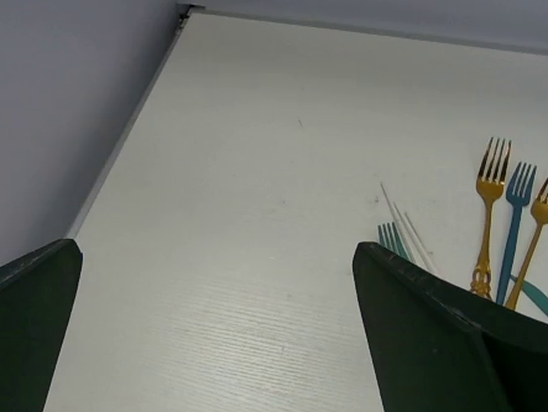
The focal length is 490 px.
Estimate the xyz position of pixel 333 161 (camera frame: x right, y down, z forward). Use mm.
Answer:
(64, -49, 533)

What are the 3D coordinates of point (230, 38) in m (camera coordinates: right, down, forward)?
(-0.060, -0.232, 0.662)

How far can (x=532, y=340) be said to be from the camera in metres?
0.075

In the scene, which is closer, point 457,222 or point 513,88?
point 457,222

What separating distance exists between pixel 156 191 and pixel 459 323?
44.9cm

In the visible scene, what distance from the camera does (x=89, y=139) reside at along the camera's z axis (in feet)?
1.788

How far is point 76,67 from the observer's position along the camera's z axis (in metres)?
0.492

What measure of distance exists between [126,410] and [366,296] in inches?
12.17

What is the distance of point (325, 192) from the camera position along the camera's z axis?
0.508 meters

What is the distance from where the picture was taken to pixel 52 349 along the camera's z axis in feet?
0.411

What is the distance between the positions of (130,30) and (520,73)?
1.616 ft

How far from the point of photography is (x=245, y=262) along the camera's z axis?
18.02 inches

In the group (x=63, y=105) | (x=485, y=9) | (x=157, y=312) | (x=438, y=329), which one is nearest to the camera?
(x=438, y=329)

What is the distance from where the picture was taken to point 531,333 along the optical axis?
0.267ft

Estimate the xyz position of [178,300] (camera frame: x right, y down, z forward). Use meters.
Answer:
(-0.087, 0.085, 0.434)

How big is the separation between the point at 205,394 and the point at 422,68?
47.2 cm

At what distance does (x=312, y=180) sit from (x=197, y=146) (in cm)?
13.6

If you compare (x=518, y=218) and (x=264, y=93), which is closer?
(x=518, y=218)

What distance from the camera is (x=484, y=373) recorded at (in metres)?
0.077

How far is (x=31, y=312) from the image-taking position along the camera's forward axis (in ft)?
0.365

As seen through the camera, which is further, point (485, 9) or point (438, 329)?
point (485, 9)

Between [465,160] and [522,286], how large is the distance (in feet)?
0.491

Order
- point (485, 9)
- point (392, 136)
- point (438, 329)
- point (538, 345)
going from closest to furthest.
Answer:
point (538, 345)
point (438, 329)
point (392, 136)
point (485, 9)
